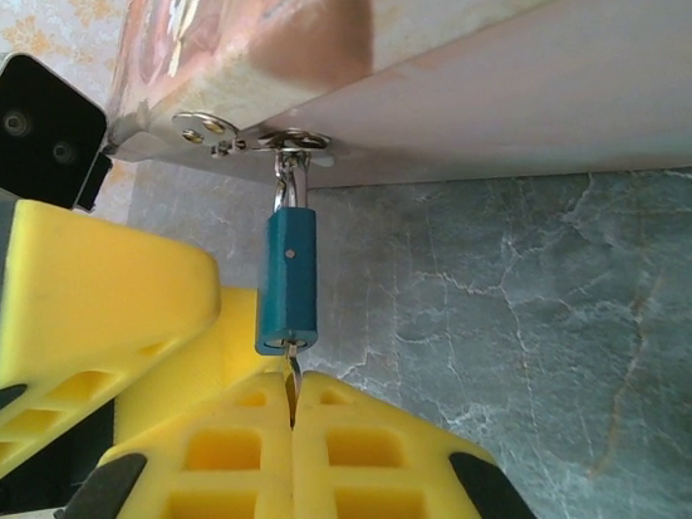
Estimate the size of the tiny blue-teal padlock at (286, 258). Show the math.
True size: about 2.6 cm
Edges: (286, 207), (286, 346)
Size in the image = 346 - 207 = 139 px
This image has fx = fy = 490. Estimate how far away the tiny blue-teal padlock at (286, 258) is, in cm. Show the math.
Depth = focal length * true size / size in the image = 490 * 2.6 / 139 = 9.2 cm
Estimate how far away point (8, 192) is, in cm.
15.1
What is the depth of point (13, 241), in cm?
8.6
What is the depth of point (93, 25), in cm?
65.1
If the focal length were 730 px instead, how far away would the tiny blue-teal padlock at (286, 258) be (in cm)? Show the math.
Depth = focal length * true size / size in the image = 730 * 2.6 / 139 = 13.7 cm
